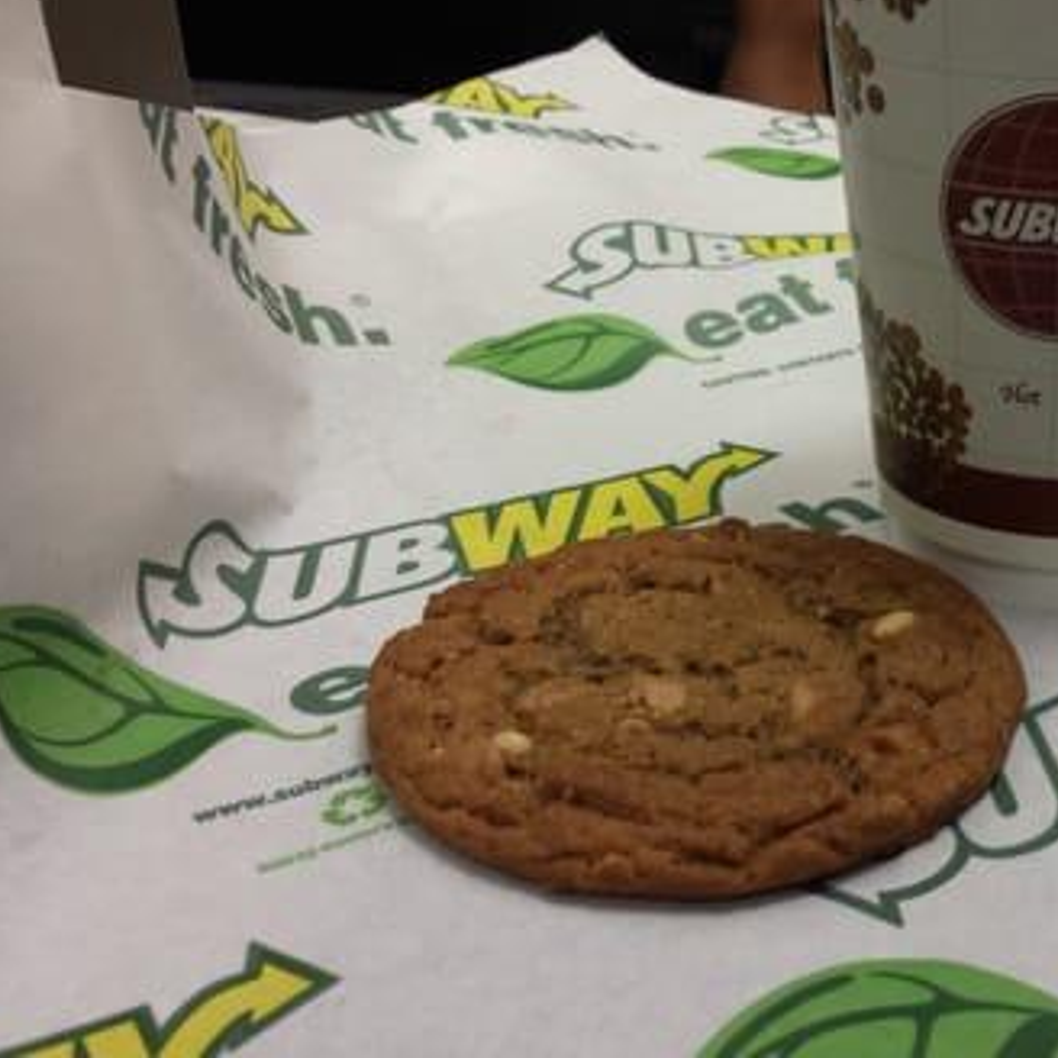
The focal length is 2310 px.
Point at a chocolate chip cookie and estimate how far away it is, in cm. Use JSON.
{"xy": [691, 711], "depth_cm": 32.8}
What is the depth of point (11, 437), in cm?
34.4
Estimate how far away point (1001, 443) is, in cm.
35.2
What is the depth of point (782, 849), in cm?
30.6
